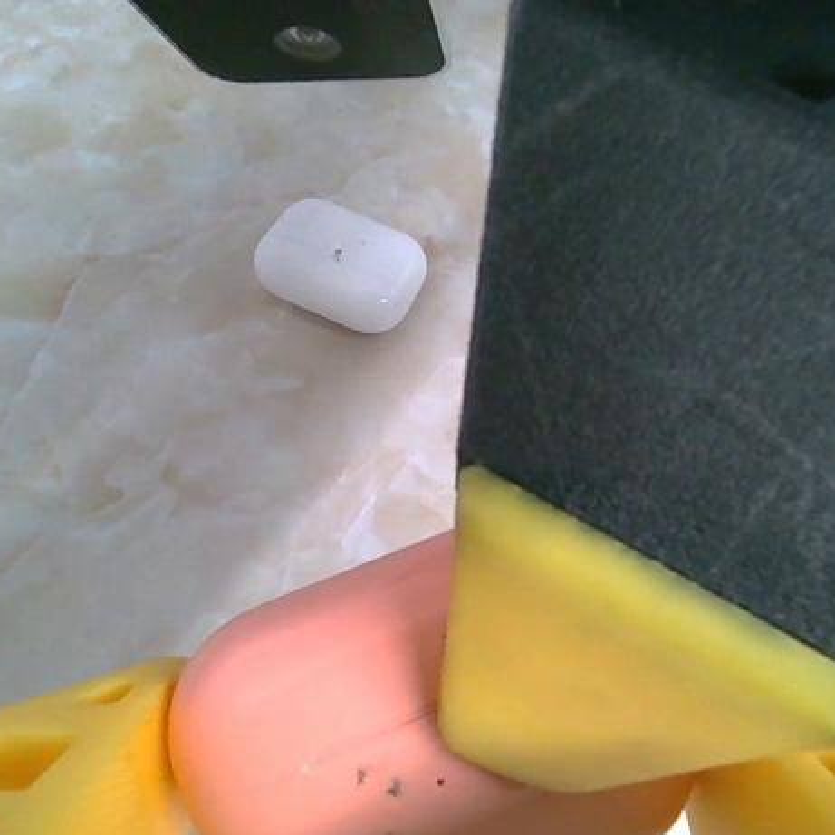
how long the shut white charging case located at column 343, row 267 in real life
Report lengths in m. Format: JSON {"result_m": 0.060}
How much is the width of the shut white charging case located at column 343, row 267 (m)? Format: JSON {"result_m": 0.042}
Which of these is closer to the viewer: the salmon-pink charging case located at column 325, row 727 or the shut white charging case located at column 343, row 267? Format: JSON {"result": "salmon-pink charging case"}
